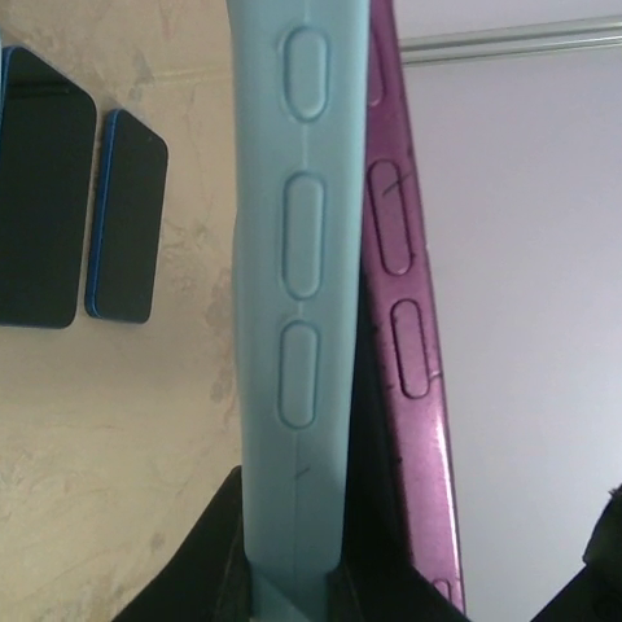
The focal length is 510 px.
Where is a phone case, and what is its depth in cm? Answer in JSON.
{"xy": [395, 253], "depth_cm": 5.8}
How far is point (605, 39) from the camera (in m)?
0.683
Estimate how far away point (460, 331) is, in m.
0.746
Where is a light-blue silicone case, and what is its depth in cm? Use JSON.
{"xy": [299, 51], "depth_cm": 4.3}
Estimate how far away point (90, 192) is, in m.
0.331
